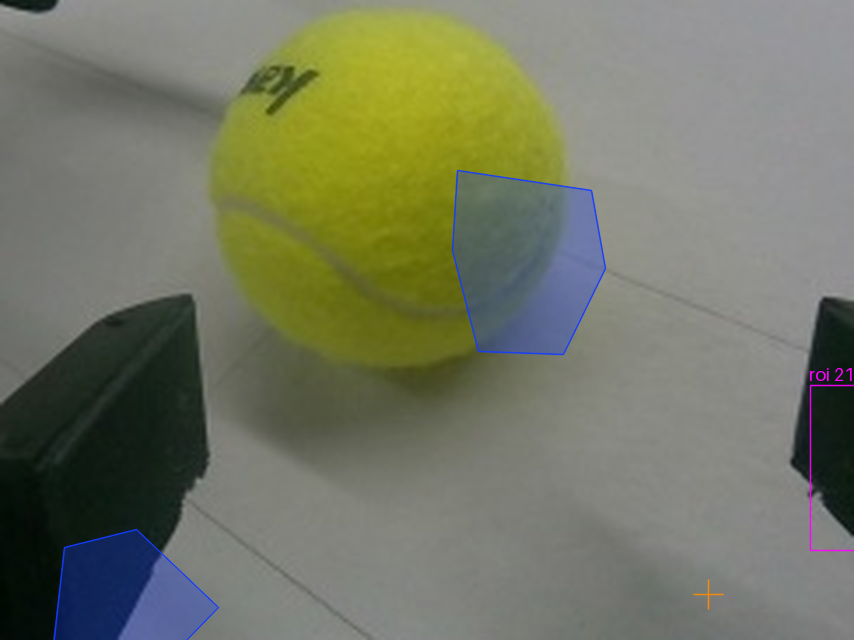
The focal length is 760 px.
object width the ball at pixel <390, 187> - 61 mm.
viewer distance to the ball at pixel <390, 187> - 115 mm.
